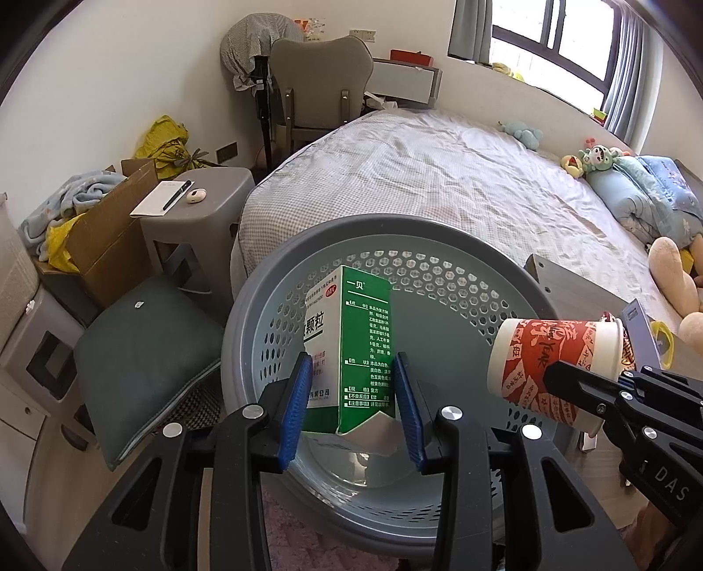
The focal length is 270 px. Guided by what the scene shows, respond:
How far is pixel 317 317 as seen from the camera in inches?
5.11

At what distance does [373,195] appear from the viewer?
499mm

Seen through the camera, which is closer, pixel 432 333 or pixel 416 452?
pixel 416 452

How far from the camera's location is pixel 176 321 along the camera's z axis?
1.628 feet

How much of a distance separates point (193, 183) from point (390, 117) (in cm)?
80.6

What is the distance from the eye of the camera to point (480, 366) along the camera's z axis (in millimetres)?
272

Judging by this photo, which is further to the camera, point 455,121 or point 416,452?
point 455,121

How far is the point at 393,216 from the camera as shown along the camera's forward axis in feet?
0.79

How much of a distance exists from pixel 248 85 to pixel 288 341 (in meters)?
1.35

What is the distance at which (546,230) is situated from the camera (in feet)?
1.67

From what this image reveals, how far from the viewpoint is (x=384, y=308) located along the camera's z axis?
5.09 inches

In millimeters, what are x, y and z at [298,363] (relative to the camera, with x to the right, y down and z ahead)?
(-23, 27, 109)

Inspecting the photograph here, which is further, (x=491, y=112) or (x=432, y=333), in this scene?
(x=491, y=112)

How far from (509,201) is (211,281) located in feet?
2.63

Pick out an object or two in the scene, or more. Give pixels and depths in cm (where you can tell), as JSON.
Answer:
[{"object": "round grey perforated basket", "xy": [239, 334], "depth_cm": 14.5}, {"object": "cardboard box", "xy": [114, 236]}, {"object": "dark cushion", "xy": [149, 352], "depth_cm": 43.4}, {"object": "grey stool", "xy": [210, 199], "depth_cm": 56.5}, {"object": "cup", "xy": [558, 355], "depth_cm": 10.8}, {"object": "bed", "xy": [440, 176], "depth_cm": 59.1}]

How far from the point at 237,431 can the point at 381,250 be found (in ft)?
0.72

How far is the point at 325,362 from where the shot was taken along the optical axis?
11.4 cm

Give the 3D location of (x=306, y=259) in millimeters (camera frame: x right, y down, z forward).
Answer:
(-37, -32, 215)
